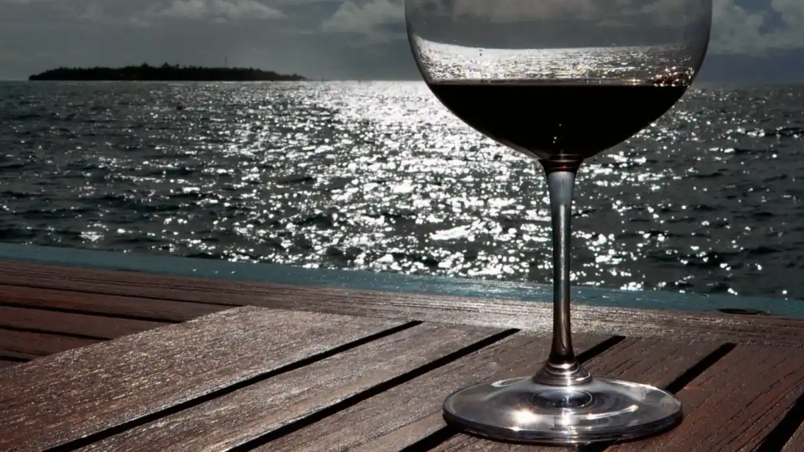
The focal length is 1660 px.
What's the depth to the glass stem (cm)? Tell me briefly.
57.4 centimeters from the camera.
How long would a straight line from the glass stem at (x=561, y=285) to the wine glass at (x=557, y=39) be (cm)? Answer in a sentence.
The distance is about 8.7 centimeters.
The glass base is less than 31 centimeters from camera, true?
Nope.
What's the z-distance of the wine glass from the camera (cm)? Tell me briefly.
Roughly 55.5 centimeters.
